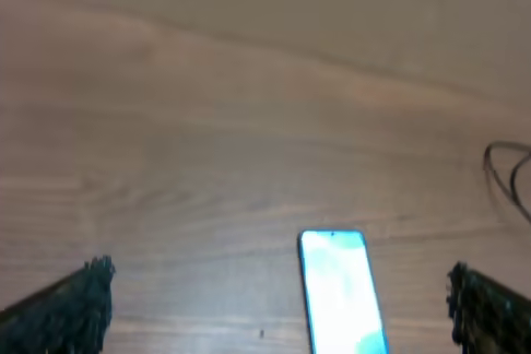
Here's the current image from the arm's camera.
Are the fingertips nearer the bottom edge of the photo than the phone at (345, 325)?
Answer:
no
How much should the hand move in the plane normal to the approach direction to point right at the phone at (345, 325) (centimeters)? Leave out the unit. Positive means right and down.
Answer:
5.7, 21.0
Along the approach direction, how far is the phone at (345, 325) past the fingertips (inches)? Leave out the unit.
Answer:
6.1
